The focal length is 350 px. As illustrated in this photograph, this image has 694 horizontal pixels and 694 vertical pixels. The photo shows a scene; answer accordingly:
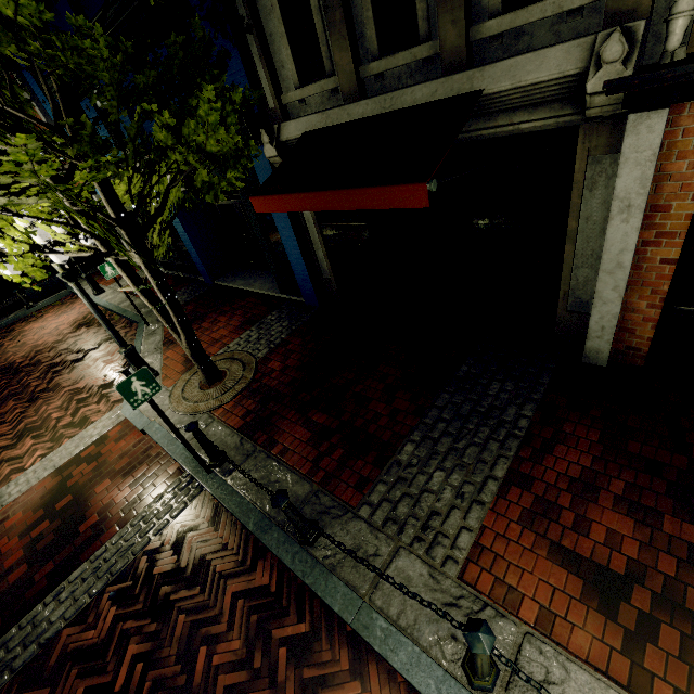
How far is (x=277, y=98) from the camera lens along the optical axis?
5.95 meters

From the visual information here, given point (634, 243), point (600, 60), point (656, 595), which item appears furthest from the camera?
point (634, 243)

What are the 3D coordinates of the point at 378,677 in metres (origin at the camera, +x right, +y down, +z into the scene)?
(0.28, 2.88, 3.03)

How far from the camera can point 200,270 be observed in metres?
11.4

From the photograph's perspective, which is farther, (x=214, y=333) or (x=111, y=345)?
(x=111, y=345)

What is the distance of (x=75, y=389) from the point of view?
8.47 m

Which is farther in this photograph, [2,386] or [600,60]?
[2,386]

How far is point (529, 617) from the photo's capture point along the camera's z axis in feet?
9.82

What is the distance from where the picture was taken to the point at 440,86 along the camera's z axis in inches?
165

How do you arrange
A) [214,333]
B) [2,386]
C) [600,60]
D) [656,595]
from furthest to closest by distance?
[2,386]
[214,333]
[600,60]
[656,595]

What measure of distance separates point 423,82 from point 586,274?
324 centimetres

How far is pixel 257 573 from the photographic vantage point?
397 centimetres

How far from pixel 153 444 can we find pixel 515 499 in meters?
5.79

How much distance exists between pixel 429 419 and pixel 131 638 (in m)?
4.27

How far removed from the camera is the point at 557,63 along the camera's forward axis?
341 centimetres

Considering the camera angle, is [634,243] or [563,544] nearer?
[563,544]

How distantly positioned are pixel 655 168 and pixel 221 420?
662cm

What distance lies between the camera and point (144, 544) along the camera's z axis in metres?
4.62

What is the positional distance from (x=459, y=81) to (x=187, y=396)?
6.62 metres

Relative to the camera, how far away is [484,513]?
3730 mm

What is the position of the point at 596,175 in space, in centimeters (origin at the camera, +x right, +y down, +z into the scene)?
(284, -195, 394)

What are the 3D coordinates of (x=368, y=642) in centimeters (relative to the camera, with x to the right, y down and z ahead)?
(19, 265, 311)

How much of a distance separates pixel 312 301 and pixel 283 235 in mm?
1669
